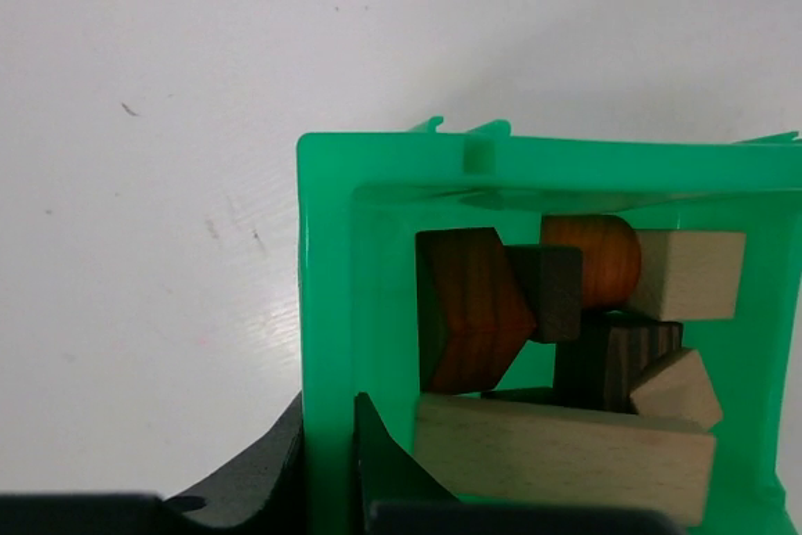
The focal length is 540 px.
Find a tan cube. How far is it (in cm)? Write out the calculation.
Position in the image: (691, 272)
Edges: (683, 322), (687, 230)
Size in the image = √((687 − 683)² + (322 − 230)²) = 92 px
Actual size ≈ 3.0 cm
Distance from the camera = focal length × actual size ÷ size in the image = 540 × 3.0 ÷ 92 = 17.6 cm
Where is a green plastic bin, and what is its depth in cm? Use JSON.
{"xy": [328, 277], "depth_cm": 10.7}
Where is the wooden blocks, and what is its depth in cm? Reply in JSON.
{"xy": [560, 455], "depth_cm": 17.1}
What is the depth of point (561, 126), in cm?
26.1
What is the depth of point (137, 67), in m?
0.309
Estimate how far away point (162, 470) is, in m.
0.326
